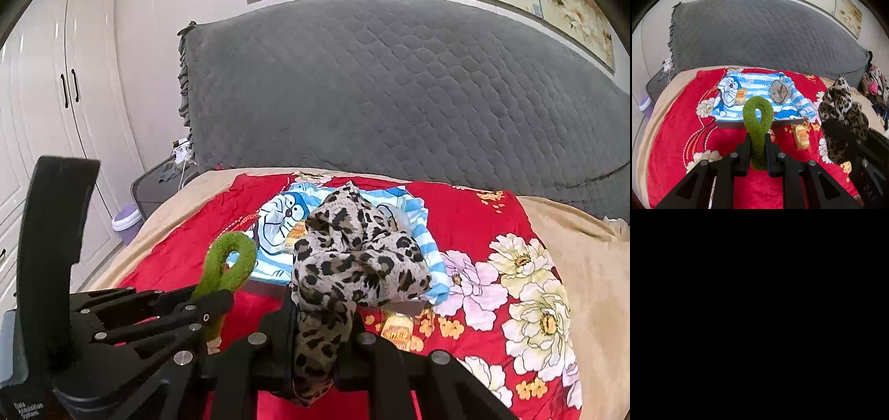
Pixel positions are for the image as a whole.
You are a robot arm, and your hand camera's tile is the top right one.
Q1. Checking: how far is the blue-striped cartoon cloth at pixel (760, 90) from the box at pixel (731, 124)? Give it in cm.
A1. 21.7 cm

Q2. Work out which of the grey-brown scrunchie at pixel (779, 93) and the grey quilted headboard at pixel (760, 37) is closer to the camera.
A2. The grey-brown scrunchie

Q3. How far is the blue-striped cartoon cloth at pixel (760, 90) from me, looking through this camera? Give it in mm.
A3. 436 mm

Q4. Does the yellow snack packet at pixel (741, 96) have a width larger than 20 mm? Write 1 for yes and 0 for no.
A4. 1

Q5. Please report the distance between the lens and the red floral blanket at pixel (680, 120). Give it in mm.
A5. 273 mm

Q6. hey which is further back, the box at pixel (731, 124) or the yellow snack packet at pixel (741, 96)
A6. The yellow snack packet

